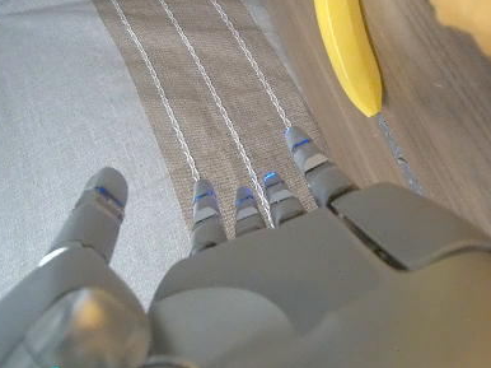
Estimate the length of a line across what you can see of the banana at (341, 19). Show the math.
True size ≈ 3.7 cm
Edges: (318, 23), (363, 17)
Size in the image = √((363 - 318)² + (23 - 17)²) = 45 px
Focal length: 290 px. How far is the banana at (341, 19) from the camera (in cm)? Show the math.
Distance = focal length × true size / size in the image = 290 × 3.7 / 45 = 23.8 cm
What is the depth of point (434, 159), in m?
0.221
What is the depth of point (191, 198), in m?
0.568
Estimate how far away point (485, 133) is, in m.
0.162
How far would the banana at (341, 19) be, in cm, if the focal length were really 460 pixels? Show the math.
Distance = focal length × true size / size in the image = 460 × 3.7 / 45 = 37.8 cm
